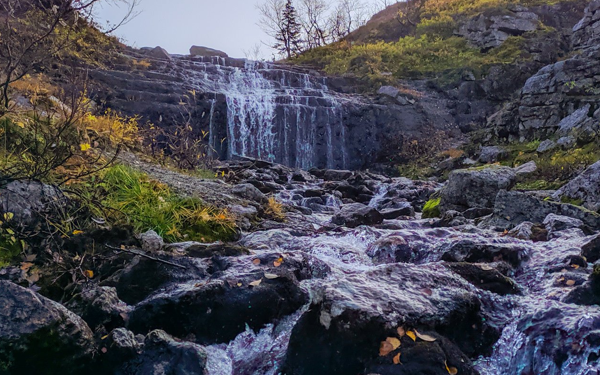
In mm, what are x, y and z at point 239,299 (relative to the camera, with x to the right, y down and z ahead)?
(-521, 999, 4173)

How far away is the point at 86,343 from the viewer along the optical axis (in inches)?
134

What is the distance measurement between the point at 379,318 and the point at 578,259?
270 centimetres

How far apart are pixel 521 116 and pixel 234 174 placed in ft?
29.4

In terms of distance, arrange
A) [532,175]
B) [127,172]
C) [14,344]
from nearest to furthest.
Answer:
1. [14,344]
2. [127,172]
3. [532,175]

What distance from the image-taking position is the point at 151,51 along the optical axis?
872 inches

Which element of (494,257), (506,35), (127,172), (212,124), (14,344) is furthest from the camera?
(506,35)

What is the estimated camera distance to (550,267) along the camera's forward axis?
483 cm

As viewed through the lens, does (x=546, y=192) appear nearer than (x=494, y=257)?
No

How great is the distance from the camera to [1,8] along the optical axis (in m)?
18.6

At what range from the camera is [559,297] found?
401 cm

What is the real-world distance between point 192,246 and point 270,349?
214 centimetres

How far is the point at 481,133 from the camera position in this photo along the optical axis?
15.6 metres

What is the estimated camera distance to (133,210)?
20.6ft

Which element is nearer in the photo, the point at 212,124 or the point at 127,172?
the point at 127,172

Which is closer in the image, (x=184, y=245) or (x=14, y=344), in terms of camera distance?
(x=14, y=344)

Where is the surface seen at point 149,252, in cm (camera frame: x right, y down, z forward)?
(-159, 70, 513)

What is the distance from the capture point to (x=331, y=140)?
718 inches

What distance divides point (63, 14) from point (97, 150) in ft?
7.38

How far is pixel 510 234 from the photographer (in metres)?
6.43

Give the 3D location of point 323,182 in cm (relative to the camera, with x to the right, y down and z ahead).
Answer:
(73, -15, 1344)

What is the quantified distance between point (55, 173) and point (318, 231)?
3793mm

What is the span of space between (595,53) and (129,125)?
13190mm
